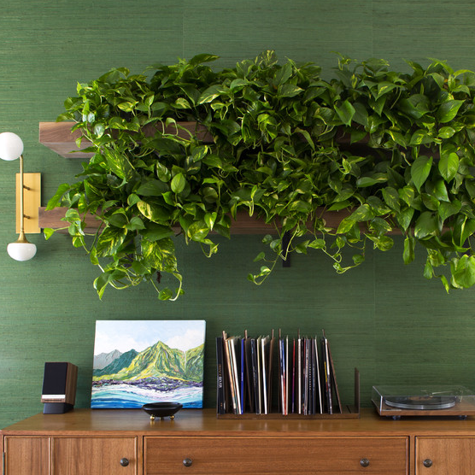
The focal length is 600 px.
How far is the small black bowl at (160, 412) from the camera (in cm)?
226.6
